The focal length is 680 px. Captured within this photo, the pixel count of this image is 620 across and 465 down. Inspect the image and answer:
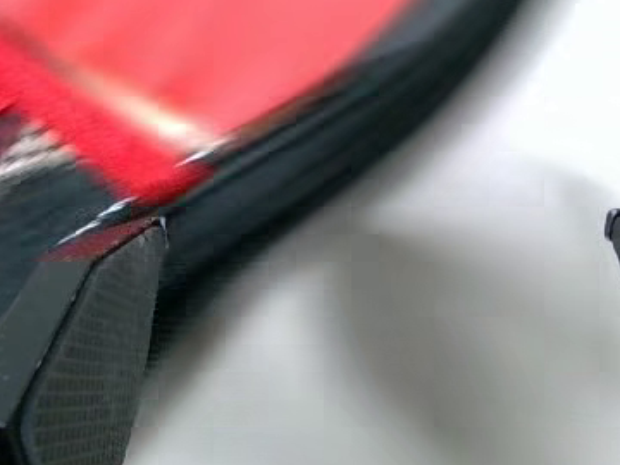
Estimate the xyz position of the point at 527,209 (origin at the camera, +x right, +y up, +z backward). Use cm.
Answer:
(4.1, 0.5, -12.9)

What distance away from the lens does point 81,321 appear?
0.071 metres

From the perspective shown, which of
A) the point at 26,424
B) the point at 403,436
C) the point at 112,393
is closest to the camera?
the point at 26,424

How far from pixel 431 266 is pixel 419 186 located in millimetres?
16

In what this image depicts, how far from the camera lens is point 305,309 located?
0.439 ft

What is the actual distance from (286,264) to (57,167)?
0.049 metres

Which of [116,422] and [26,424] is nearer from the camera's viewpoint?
[26,424]

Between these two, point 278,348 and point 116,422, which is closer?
point 116,422

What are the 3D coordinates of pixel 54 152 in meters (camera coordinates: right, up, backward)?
(-0.051, 0.016, -0.134)

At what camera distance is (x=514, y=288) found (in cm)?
12.5

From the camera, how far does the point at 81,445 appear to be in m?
0.071

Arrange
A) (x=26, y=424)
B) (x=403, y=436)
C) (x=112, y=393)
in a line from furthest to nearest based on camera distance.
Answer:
(x=403, y=436)
(x=112, y=393)
(x=26, y=424)

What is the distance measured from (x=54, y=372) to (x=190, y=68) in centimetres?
9.0

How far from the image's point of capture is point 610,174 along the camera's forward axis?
12.8 centimetres

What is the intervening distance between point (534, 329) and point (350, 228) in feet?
0.129

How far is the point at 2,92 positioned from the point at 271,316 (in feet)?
0.244

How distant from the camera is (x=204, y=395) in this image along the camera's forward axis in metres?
0.132

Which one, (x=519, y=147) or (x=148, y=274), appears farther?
(x=519, y=147)

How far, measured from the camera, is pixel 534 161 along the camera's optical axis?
132 millimetres

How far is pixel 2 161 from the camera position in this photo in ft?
0.447

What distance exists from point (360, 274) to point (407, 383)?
22mm

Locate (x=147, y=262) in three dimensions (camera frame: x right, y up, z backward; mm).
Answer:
(-23, -4, -95)

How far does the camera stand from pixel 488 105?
0.450 feet
